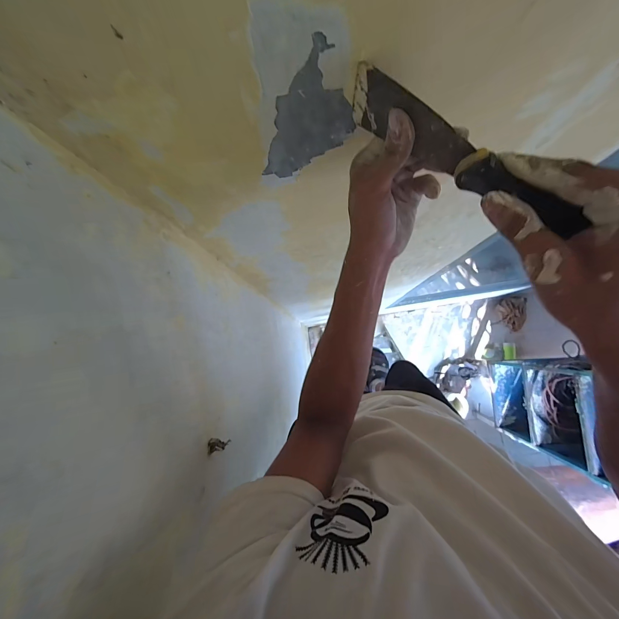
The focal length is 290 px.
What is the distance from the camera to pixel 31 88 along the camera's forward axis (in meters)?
0.163

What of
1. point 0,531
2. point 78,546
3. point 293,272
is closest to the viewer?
point 0,531

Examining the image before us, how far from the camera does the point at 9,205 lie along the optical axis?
165mm

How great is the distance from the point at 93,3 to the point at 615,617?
0.435 meters

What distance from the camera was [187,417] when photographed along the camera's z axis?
31.1 cm

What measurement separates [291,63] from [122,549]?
1.123ft

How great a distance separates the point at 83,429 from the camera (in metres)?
0.185

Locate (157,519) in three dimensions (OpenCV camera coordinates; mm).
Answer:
(-128, 177, 242)

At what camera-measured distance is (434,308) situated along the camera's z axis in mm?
2152

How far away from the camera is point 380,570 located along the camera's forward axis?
18.2 cm

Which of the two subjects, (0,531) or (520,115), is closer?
(0,531)

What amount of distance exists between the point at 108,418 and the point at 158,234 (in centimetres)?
18.9

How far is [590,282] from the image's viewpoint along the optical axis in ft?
0.493

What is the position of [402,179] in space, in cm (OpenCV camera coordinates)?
(8.0, -11.2, 24.8)

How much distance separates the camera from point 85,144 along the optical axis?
206mm

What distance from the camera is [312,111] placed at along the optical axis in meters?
0.216

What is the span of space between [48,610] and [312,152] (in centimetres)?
34.8

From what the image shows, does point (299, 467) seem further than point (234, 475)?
No

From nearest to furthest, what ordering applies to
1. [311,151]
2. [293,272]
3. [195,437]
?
1. [311,151]
2. [195,437]
3. [293,272]

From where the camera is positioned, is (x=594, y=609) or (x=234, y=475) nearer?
(x=594, y=609)

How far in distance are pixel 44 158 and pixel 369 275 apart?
25.5 centimetres

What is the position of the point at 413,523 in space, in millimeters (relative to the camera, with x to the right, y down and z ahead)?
(77, 158, 212)

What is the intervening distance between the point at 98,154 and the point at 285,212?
19.2 centimetres
